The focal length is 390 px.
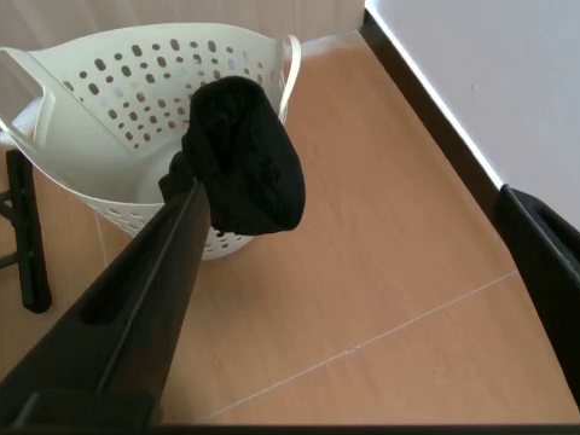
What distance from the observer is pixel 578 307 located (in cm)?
11.7

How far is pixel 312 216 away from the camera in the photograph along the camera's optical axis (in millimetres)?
898

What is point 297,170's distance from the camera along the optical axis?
0.56 m

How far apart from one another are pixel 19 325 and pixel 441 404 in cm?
84.3

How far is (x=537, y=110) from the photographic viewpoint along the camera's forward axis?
657mm

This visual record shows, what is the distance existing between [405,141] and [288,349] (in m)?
0.59

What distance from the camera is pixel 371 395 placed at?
72.1 centimetres

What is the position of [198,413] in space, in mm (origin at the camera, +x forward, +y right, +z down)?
(724, -165, 361)

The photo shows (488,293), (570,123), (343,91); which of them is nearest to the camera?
(570,123)

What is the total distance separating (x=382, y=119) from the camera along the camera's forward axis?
3.371ft

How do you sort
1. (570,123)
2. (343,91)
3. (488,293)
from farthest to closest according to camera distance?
(343,91) > (488,293) > (570,123)

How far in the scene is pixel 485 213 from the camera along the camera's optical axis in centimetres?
87.3

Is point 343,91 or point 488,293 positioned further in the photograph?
point 343,91

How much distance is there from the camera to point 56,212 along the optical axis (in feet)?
3.04

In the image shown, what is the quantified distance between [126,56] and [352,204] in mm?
551

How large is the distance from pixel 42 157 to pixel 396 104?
0.83 metres

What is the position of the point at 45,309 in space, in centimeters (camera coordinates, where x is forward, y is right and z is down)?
(81.9, -49.0, 18.7)

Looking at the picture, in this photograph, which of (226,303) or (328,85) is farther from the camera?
(328,85)

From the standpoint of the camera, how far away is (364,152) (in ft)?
3.20

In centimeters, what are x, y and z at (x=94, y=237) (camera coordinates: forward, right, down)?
(89.5, -42.8, 4.4)

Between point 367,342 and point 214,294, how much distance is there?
13.01 inches

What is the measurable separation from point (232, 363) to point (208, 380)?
53 mm

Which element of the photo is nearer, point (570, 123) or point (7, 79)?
point (570, 123)
